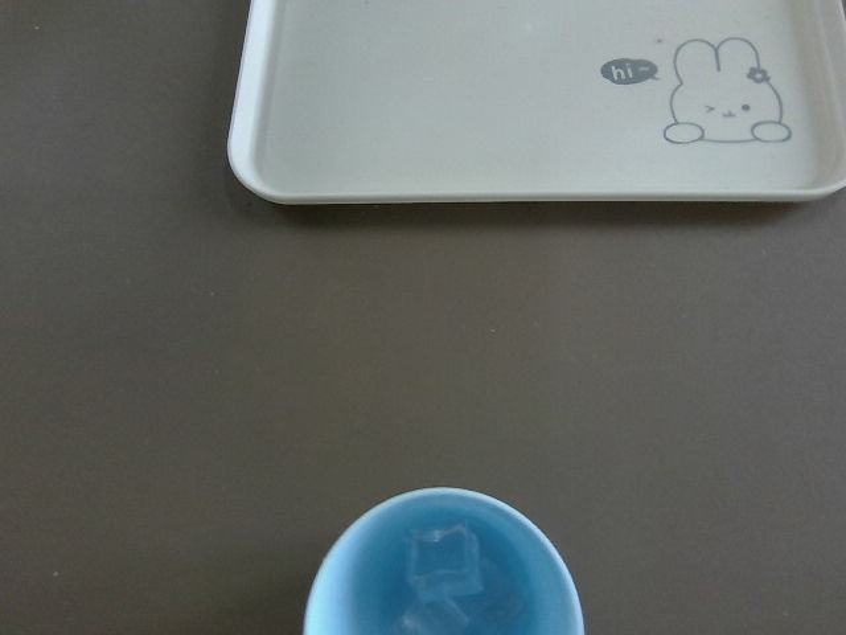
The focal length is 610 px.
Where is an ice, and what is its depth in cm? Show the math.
Location: (444, 572)
Edges: (407, 568), (479, 558)
Size in the image = √((479 - 407)² + (568 - 558)²) = 73 px
True size ≈ 2.7 cm
Depth = focal length · true size / size in the image = 610 · 2.7 / 73 = 22.6 cm
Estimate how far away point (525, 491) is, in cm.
25.7
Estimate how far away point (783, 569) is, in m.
0.239
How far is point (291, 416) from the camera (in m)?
0.276
